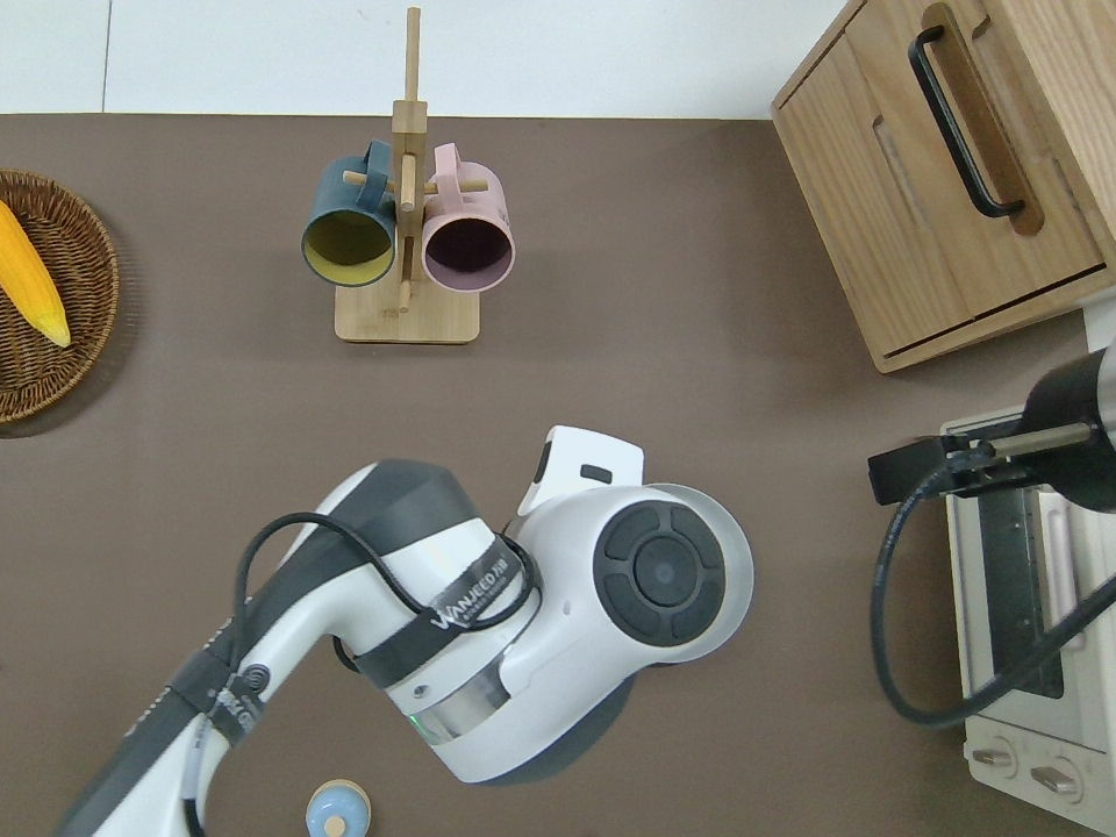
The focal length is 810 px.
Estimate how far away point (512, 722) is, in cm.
38.4
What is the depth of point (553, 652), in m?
0.376
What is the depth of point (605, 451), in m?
0.532
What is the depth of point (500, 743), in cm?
38.5
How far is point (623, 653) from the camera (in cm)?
36.7
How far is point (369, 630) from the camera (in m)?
0.396
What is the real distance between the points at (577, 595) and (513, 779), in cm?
10.0
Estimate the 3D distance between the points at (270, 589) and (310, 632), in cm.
2.8
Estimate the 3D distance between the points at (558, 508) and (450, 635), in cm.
9.6
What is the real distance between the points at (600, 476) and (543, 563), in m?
0.123
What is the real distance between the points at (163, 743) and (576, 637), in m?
0.187
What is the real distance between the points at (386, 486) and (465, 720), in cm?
11.8
